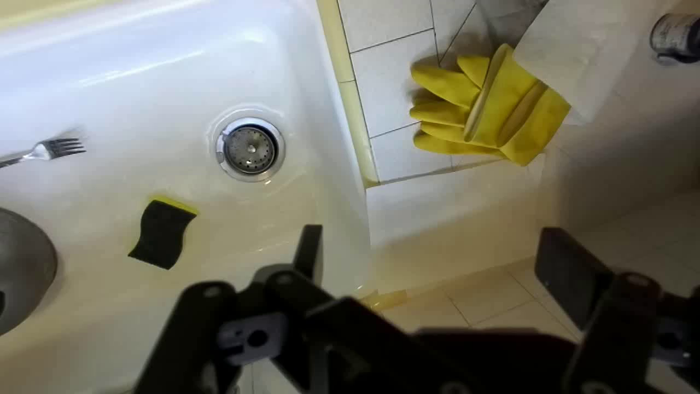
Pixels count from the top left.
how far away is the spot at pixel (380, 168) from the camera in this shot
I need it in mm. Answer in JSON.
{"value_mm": 552}
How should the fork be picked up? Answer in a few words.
by its handle, avoiding the tines
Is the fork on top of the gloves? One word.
No
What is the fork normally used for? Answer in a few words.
eating food
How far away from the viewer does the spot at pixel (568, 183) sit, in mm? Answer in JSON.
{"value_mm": 644}
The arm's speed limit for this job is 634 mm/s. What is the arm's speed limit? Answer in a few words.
634 mm/s
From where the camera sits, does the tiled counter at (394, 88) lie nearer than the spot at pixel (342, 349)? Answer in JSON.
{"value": false}
